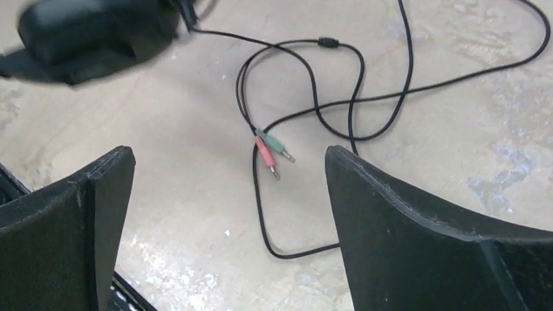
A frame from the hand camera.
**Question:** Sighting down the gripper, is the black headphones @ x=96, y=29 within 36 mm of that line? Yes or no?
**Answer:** no

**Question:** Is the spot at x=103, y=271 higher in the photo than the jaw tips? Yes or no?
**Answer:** no

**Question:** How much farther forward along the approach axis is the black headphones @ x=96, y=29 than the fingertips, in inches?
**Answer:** 2.6 in

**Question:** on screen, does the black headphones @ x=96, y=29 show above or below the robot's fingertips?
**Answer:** above

